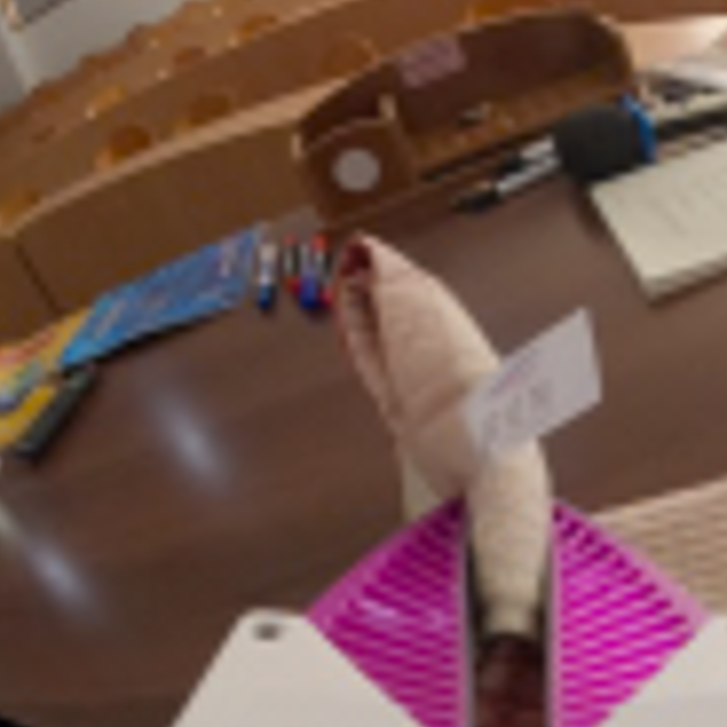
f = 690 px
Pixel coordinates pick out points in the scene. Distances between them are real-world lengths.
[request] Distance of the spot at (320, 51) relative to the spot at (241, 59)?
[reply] They're about 0.44 m apart.
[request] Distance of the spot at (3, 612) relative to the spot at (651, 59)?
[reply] They're about 1.54 m apart.
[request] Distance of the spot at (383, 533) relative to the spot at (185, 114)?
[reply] They're about 3.23 m apart.
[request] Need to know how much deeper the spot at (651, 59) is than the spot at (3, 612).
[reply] Around 0.82 m, I think.
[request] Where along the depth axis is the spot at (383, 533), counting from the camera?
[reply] It's roughly 0.41 m from the lens.
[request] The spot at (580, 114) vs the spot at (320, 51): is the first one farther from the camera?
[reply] No
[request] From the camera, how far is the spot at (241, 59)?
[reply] 3.25 m, roughly.
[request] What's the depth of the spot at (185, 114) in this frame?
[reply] That's 3.22 m.
